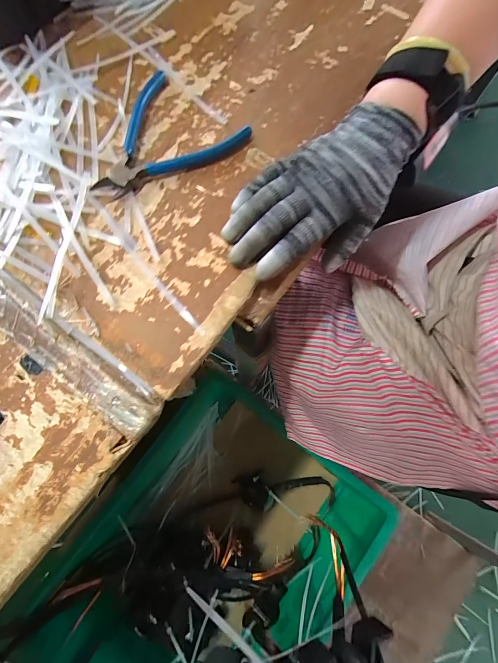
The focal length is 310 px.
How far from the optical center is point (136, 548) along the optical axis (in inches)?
24.67

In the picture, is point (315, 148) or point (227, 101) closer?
point (315, 148)

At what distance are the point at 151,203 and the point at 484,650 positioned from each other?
1.222 meters

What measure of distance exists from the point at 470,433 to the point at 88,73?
0.523 metres

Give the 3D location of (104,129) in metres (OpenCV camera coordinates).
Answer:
(-0.141, -0.197, 0.301)

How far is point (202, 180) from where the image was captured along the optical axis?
0.939 feet

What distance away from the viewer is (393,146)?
0.801 feet

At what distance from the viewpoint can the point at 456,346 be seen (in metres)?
0.323

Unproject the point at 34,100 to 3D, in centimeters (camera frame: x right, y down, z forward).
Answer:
(-20.9, -22.6, 30.2)

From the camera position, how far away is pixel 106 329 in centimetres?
25.1

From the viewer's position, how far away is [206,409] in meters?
0.797

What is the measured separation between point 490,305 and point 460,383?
0.104 metres

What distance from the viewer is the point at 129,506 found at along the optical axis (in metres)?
0.678

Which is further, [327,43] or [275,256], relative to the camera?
[327,43]

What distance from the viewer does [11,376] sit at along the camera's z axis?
23.4 centimetres

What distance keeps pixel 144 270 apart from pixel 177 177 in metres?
0.096

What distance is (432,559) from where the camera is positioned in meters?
0.703

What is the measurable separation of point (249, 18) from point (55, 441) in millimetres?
460

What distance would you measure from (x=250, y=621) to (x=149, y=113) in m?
0.796

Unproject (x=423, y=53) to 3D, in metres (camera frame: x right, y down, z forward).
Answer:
(0.130, -0.208, 0.231)

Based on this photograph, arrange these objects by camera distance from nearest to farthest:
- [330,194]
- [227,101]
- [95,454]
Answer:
1. [95,454]
2. [330,194]
3. [227,101]

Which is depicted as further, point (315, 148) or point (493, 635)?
point (493, 635)

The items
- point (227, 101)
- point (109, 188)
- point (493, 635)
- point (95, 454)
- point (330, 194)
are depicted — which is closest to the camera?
point (95, 454)
